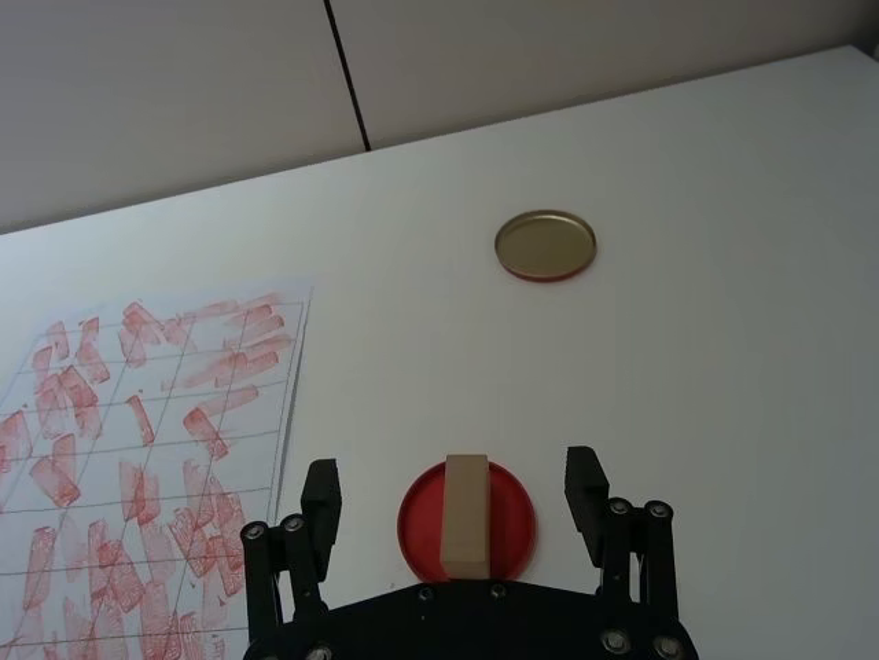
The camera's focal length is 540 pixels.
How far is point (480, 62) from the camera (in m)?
0.429
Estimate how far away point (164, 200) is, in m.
0.466
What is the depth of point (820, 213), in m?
0.360
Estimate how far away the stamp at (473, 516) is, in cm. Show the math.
Actual span ≈ 1.9 cm
Edge pixels: (444, 516), (489, 516)
Apparent span = 489 − 444 = 45 px
Distance from the camera = focal length × actual span ÷ apparent span = 540 × 1.9 ÷ 45 = 22.8 cm
